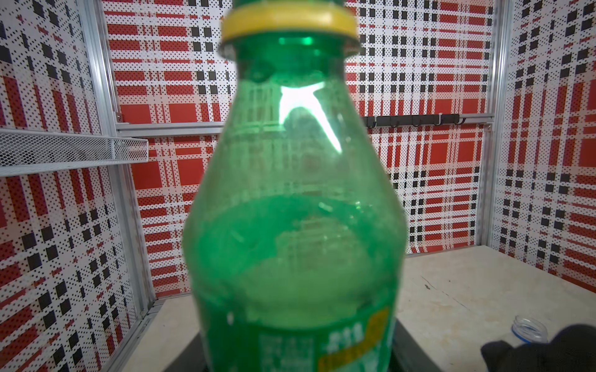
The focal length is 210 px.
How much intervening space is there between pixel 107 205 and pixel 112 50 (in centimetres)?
35.8

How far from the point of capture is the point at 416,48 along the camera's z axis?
66.9 cm

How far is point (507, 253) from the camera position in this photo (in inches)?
30.11

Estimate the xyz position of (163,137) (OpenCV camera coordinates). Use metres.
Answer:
(-0.377, -0.119, 0.572)

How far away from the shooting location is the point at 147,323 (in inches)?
21.46

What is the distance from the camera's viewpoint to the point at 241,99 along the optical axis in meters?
0.06

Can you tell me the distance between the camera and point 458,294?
1.829 feet

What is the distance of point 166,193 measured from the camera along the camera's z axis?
600 mm

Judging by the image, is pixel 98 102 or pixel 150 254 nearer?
pixel 98 102

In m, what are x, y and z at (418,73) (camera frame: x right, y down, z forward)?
(0.384, -0.339, 0.685)

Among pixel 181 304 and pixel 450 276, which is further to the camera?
pixel 450 276

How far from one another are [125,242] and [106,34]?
1.602ft

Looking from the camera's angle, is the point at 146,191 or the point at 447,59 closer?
the point at 146,191

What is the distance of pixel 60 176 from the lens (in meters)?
0.40

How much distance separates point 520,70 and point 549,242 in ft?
1.71

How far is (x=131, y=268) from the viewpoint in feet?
1.88

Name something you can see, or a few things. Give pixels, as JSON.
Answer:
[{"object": "green bottle", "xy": [295, 232]}]

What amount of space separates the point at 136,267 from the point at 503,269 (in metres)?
1.08
